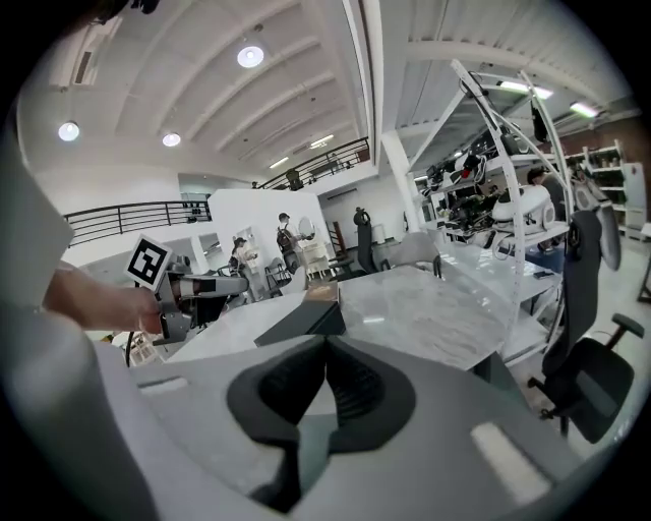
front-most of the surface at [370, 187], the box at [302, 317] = box at [302, 317]
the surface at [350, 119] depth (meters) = 5.7
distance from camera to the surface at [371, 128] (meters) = 2.3
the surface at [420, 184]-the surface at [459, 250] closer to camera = surface at [459, 250]
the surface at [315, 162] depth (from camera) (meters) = 7.0
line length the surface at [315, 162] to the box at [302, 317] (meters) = 8.3
